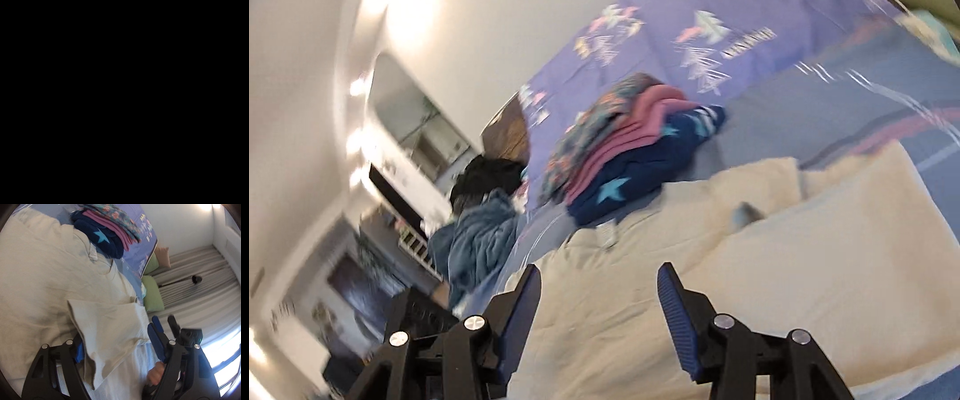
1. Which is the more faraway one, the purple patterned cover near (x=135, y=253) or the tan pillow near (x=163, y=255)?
tan pillow
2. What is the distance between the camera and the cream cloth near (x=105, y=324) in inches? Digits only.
5.9
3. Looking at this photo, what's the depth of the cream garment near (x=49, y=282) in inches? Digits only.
3.3
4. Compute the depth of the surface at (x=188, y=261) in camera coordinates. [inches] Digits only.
47.7
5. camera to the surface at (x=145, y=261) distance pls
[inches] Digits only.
41.7
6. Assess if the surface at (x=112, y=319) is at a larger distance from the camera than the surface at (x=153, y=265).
Nope.
